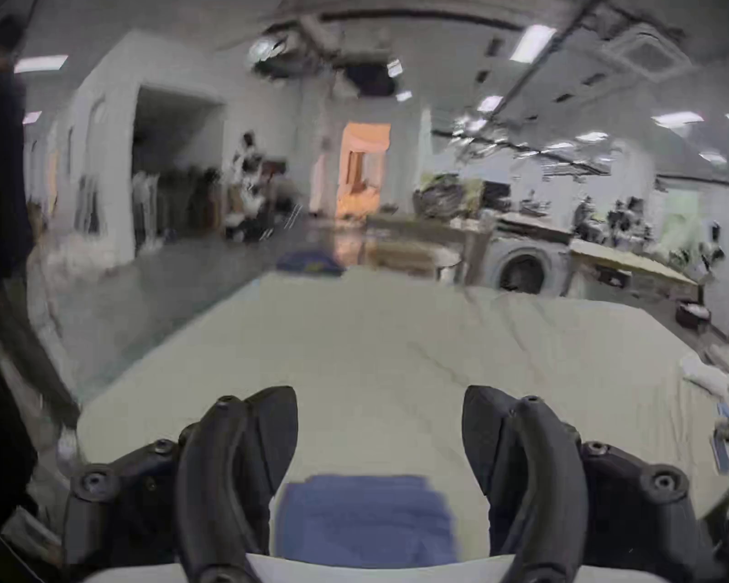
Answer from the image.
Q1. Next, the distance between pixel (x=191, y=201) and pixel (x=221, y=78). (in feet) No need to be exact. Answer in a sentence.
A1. The distance separating pixel (x=191, y=201) and pixel (x=221, y=78) is roughly 8 feet.

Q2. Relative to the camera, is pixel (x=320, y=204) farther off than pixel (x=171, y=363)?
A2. yes

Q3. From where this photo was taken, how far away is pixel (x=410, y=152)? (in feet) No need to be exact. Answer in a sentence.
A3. Pixel (x=410, y=152) sits 19 feet from the camera.

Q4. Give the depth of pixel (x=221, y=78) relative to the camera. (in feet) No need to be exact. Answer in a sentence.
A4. Pixel (x=221, y=78) has a depth from the camera of 10 feet.

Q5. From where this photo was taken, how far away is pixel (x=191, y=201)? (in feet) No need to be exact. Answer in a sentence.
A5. The estimated depth of pixel (x=191, y=201) from the camera is 12 feet.

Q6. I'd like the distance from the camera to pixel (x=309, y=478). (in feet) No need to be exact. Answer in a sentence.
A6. In camera coordinates, pixel (x=309, y=478) has a depth of 1 foot.

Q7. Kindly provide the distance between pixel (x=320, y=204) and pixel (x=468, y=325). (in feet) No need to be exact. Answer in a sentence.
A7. The direct distance between pixel (x=320, y=204) and pixel (x=468, y=325) works out to 20 feet.

